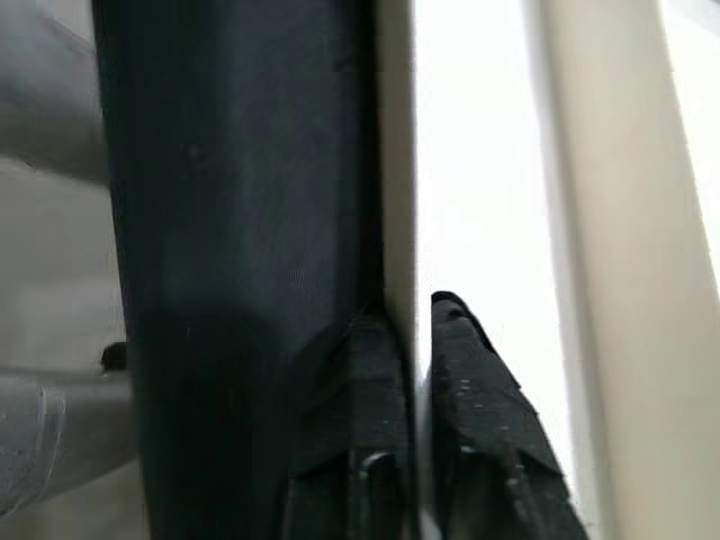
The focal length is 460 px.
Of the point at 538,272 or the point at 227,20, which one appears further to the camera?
the point at 538,272

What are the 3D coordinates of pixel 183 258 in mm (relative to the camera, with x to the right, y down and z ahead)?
(-40, -1, 102)

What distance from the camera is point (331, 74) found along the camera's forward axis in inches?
4.54

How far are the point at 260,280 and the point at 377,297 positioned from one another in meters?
0.026

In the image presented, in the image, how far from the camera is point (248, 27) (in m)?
0.111

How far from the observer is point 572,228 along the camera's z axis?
6.28 inches

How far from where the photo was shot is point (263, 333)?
10.0 cm

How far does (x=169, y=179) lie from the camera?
10.5 centimetres

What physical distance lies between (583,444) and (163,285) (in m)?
0.131

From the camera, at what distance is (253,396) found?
9.8cm

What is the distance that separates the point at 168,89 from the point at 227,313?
0.176ft

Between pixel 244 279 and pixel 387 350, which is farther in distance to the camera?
pixel 244 279

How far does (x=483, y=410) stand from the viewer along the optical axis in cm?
6.2

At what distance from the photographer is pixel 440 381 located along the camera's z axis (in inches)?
2.66

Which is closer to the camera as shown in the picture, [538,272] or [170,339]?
[170,339]

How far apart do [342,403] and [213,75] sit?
83mm

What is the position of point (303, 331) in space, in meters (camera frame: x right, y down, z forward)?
(-0.013, 0.015, 0.101)

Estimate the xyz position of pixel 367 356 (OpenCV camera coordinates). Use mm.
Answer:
(1, 14, 71)

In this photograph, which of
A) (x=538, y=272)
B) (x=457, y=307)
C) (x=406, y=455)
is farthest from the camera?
(x=538, y=272)

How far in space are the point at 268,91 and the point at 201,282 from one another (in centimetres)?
4.8

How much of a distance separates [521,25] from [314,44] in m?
0.095

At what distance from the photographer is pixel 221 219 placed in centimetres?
10.3

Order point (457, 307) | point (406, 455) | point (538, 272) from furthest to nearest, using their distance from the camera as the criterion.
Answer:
point (538, 272) > point (457, 307) > point (406, 455)
